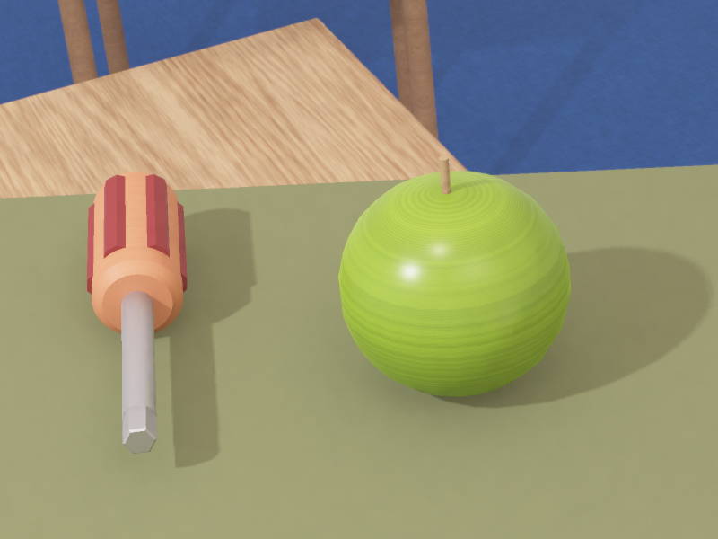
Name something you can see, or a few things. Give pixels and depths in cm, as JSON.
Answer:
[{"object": "screwdriver", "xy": [136, 284], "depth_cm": 60.8}]

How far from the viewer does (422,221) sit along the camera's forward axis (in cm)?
55.6

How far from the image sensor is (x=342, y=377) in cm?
59.6

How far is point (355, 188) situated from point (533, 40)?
8.057ft

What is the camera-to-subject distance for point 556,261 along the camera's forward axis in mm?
563

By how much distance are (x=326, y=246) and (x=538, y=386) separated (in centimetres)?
9.8

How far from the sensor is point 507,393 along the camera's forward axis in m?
0.58

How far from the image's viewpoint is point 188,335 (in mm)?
620

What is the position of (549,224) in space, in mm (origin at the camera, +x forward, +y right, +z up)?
(569, 50, 12)

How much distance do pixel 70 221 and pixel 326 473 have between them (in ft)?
0.52

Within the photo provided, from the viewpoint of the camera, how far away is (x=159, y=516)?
553mm

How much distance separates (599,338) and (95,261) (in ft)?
0.47

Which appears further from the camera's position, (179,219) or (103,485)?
(179,219)

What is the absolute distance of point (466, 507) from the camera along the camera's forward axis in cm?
54.5

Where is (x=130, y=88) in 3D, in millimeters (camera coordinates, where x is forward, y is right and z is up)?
(1420, -148, 117)

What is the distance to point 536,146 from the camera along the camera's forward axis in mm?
2853

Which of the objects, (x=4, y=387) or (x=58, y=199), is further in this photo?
(x=58, y=199)

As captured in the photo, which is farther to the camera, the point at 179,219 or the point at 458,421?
the point at 179,219
